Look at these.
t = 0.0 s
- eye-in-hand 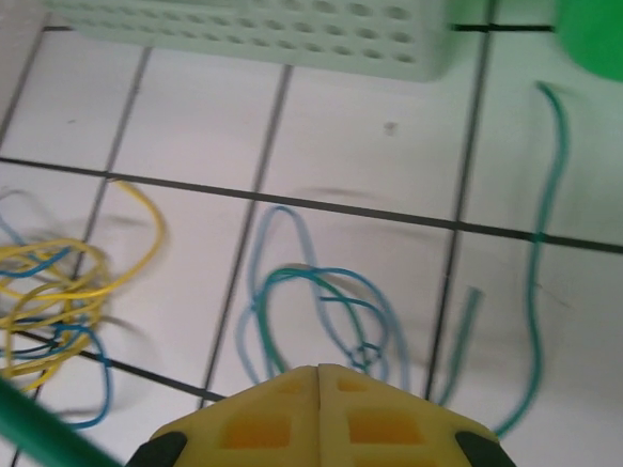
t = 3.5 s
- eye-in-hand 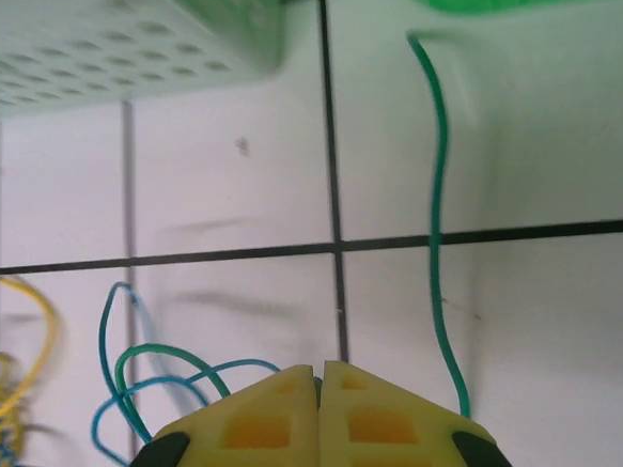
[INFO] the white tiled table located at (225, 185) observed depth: 17 cm.
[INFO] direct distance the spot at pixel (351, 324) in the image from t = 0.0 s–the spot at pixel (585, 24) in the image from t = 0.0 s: 15 cm.
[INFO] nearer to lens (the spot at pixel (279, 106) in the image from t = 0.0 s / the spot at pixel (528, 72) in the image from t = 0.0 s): The spot at pixel (528, 72) in the image from t = 0.0 s.
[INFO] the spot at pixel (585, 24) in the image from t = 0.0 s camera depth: 15 cm.
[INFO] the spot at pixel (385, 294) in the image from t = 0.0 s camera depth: 19 cm.
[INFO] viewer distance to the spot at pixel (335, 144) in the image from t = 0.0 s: 21 cm.
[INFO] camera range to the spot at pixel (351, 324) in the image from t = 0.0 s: 19 cm.
